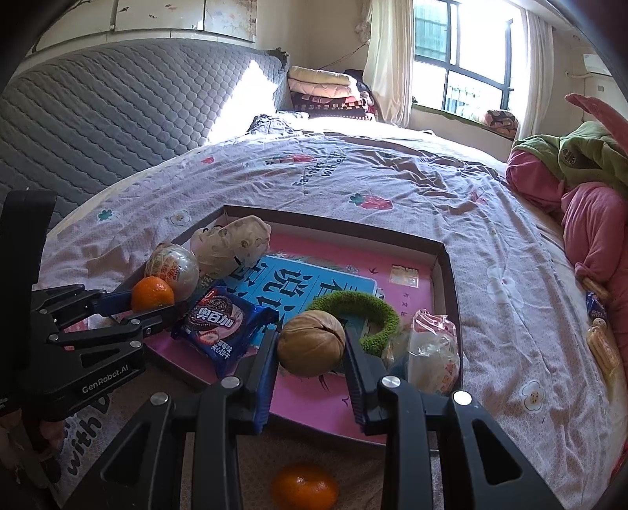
* **depth of the spot at pixel (x=239, y=321):** 168 mm.
* **farther from lens, the spot at pixel (x=378, y=252) or the spot at pixel (x=373, y=372):** The spot at pixel (x=378, y=252).
* **distance from the spot at pixel (x=258, y=334) to the spot at pixel (x=239, y=321):** 27 mm.
* **true distance the spot at pixel (x=322, y=301) to the spot at pixel (x=290, y=360):** 97 mm.
* **the spot at pixel (x=258, y=334) z distance from camera:** 189 mm.
* **depth at the spot at pixel (x=322, y=301):** 194 mm.
* **the spot at pixel (x=371, y=102) depth from viewpoint:** 1679 mm.
* **estimated 3D distance, the spot at pixel (x=378, y=252) to the spot at pixel (x=371, y=102):** 2085 mm.
